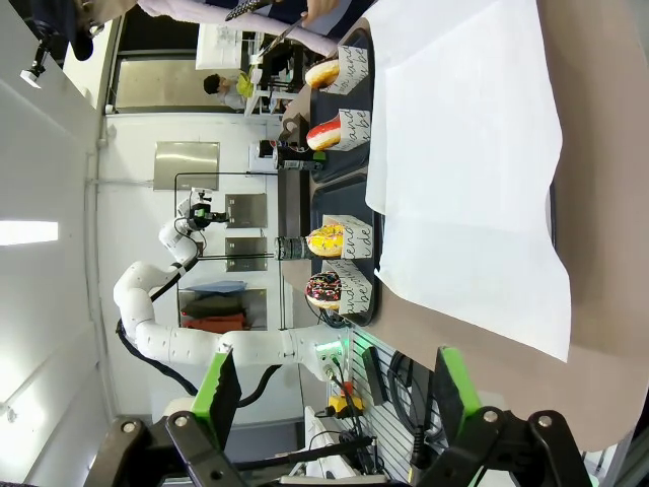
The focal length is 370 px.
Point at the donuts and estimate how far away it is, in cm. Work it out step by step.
Position in the image: (330, 241)
Opposite edges: (325, 224), (325, 258)
Size in pixels = 258 - 224 = 34 px
Physical size ≈ 5.2 cm
Distance = focal length × physical size / size in pixels = 370 × 5.2 / 34 = 56.6 cm
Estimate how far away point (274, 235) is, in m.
3.94
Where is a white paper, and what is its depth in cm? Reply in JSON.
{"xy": [466, 153], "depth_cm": 34.1}
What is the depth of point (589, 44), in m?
0.20
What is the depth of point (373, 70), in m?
0.54
